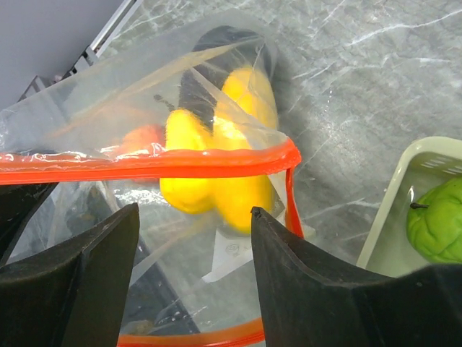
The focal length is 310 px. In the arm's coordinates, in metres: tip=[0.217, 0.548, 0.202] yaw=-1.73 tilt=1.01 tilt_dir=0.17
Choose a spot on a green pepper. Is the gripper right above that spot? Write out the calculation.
Green pepper: at (460, 220)
Going straight down, the gripper lands at: (285, 200)
Error right in the picture ~ 0.126 m
Error up in the picture ~ -0.010 m
Picture right, in the arm's axes = (cos(yaw), sin(yaw)) = (cos(-1.73), sin(-1.73)) = (-0.159, -0.987)
Picture up, in the arm's axes = (-sin(yaw), cos(yaw)) = (0.987, -0.159)
Move = error right * picture right + error up * picture up = 0.126 * (-0.159, -0.987) + (-0.010) * (0.987, -0.159) = (-0.030, -0.123) m
Target = tip + move = (0.217, 0.548) + (-0.030, -0.123) = (0.187, 0.425) m
Length of the move = sqrt((-0.030)**2 + (-0.123)**2) = 0.127 m
Lined up (within 0.02 m)? 0.127 >= 0.02, so no
